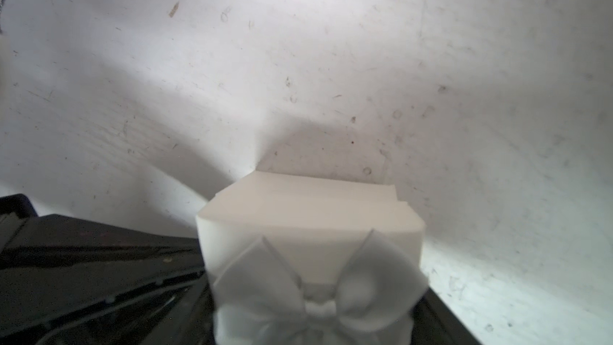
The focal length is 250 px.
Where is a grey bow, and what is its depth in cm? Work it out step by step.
Position in the image: (330, 329)
Edges: (214, 294), (422, 294)
Apparent span = 422 - 214 = 208 px
Physical span: about 6.3 cm
Distance from the camera = focal length * physical span / apparent span = 250 * 6.3 / 208 = 7.6 cm
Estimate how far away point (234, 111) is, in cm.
12.6
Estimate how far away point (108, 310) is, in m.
0.09
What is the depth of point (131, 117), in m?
0.14
